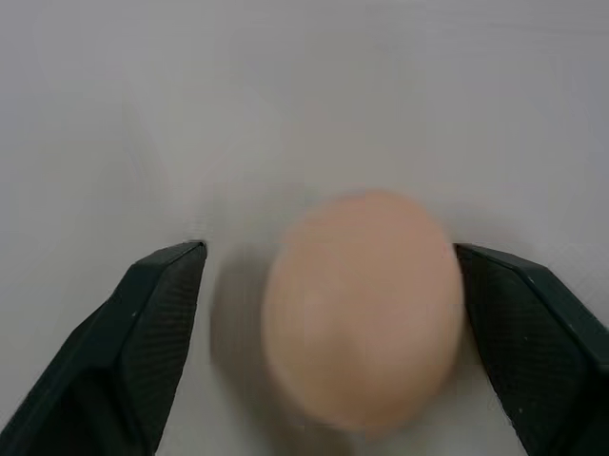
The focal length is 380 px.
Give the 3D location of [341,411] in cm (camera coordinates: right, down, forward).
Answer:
(0.7, 3.4, 7.0)

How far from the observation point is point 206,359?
3.70 inches

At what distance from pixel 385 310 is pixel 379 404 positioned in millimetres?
18

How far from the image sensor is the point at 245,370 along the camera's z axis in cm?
9.1

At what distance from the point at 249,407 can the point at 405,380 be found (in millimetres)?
39

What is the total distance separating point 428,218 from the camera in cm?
8.3

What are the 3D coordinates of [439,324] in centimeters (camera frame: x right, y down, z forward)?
(2.6, 1.8, 7.2)

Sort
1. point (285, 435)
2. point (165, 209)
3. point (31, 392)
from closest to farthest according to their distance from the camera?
point (31, 392), point (285, 435), point (165, 209)

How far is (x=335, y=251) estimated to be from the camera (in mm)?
74

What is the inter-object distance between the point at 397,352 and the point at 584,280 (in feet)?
0.203

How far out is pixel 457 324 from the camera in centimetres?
7.7

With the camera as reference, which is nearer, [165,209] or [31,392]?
[31,392]

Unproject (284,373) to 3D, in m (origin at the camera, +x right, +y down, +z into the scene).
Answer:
(-0.004, 0.028, 0.073)

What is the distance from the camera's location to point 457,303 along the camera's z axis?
0.255 ft

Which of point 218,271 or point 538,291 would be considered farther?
point 218,271

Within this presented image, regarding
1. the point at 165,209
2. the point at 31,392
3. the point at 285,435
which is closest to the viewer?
the point at 31,392

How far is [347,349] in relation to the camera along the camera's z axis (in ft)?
0.221

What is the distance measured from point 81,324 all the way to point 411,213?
67 millimetres

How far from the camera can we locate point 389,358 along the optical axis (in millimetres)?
67

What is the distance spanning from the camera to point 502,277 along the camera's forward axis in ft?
0.249

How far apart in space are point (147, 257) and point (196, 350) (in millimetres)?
31

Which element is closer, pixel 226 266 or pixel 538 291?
pixel 538 291

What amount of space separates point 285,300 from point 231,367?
0.031 m
